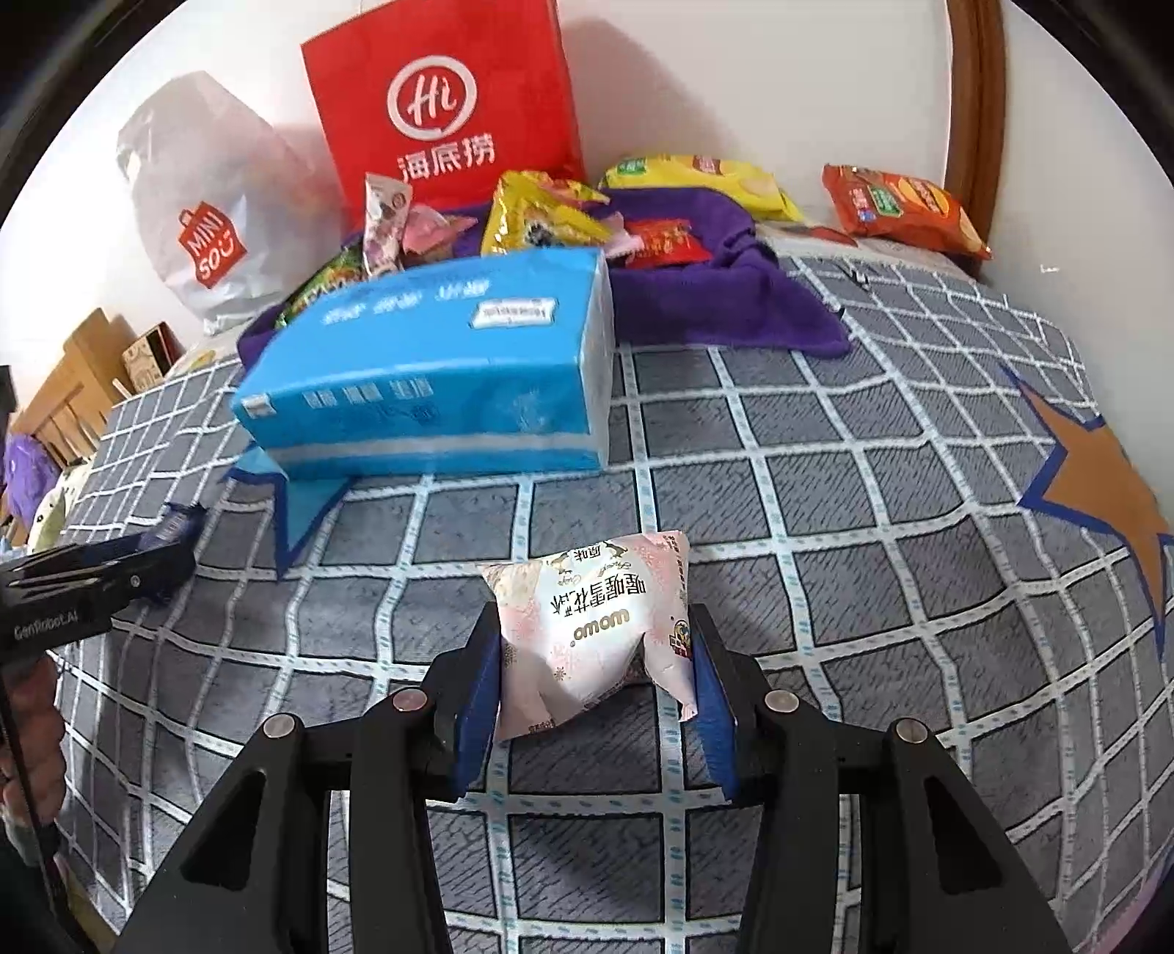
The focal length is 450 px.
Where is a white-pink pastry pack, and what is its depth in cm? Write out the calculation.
Pixel: (580, 614)
Edges: (583, 546), (598, 702)
Apparent span = sqrt((598 - 583)**2 + (702 - 546)**2) = 157 px
Real span ~ 3.9 cm
Depth = focal length * real span / apparent span = 450 * 3.9 / 157 = 11.2 cm
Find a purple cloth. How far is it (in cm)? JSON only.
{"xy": [735, 299], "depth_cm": 19.0}
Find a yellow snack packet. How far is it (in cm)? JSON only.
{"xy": [752, 187], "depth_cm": 31.9}
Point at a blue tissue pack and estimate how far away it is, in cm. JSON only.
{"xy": [462, 365], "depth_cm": 12.7}
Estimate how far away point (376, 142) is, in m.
0.278
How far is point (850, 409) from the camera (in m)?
0.172
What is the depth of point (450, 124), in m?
0.272
